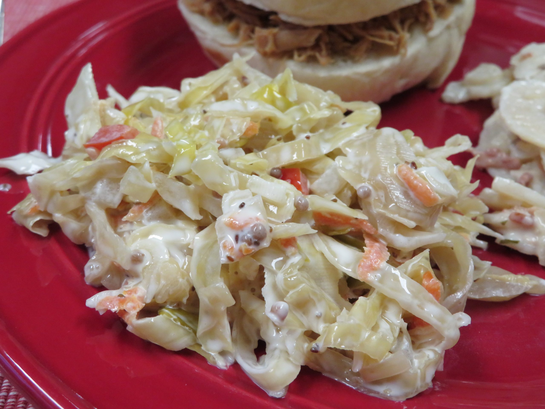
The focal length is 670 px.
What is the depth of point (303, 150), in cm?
18.2
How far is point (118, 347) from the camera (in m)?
0.16
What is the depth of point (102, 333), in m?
0.16
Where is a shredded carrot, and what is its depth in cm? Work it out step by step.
Pixel: (343, 222)
Opposite edges: (313, 215), (376, 229)
Span in pixels = √((376 - 313)² + (229 - 215)²) = 65 px
Physical span ≈ 1.6 cm
Depth = focal length × physical span / span in pixels = 670 × 1.6 / 65 = 16.5 cm
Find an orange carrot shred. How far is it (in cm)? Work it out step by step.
Pixel: (417, 186)
Opposite edges: (398, 165), (435, 204)
Span in pixels = √((435 - 398)² + (204 - 165)²) = 54 px
Physical span ≈ 1.4 cm
Depth = focal length × physical span / span in pixels = 670 × 1.4 / 54 = 17.4 cm
